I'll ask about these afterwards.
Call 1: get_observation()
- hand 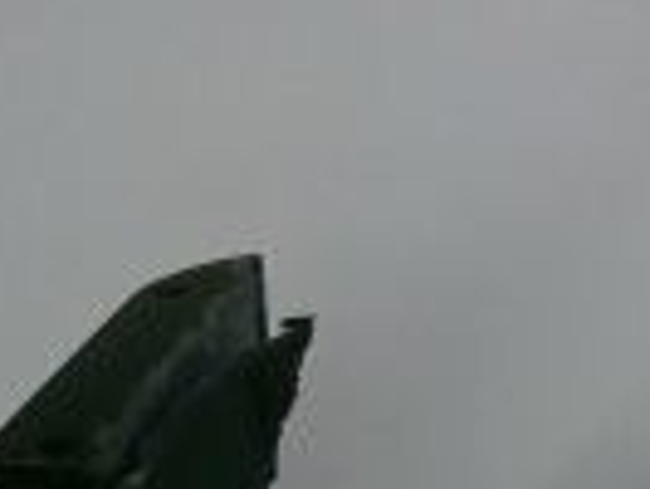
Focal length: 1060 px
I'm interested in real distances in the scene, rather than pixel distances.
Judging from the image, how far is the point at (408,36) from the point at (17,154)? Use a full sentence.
From the point at (408,36) to the point at (17,154) it is 0.093 m.

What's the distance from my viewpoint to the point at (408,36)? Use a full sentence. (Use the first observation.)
The depth of the point at (408,36) is 0.262 m.

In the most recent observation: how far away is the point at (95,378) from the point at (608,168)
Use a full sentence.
The real-world distance between the point at (608,168) and the point at (95,378) is approximately 0.175 m.

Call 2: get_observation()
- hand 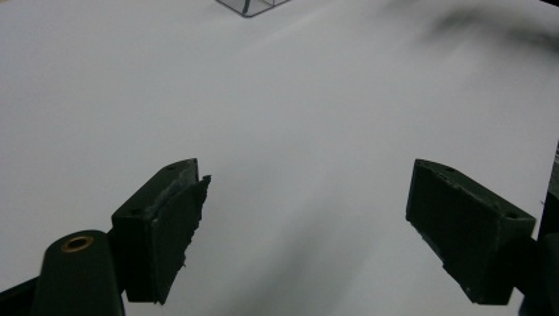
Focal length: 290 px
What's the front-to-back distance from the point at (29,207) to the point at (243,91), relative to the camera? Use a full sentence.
Compared with the point at (29,207), the point at (243,91) is farther from the lens by 0.081 m.

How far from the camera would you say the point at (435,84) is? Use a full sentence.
Looking through the camera, the point at (435,84) is about 0.290 m away.

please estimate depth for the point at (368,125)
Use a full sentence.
From the lens, the point at (368,125) is about 0.245 m away.

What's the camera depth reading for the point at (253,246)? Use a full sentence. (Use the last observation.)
The distance from the camera to the point at (253,246) is 0.173 m.

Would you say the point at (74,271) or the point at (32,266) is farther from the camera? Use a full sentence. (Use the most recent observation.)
Of the point at (74,271) and the point at (32,266), the more distant from the viewpoint is the point at (32,266).

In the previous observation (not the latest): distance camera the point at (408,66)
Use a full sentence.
The camera's distance to the point at (408,66) comes out to 0.257 m.

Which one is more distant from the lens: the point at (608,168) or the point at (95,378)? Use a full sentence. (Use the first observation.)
Of the two, the point at (608,168) and the point at (95,378), the farther is the point at (608,168).

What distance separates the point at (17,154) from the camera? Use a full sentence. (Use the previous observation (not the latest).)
The photo places the point at (17,154) at a depth of 0.247 m.

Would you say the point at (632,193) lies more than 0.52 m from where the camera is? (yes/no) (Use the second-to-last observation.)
No.

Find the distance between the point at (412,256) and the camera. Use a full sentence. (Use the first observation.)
The point at (412,256) lies at roughly 0.223 m from the camera.

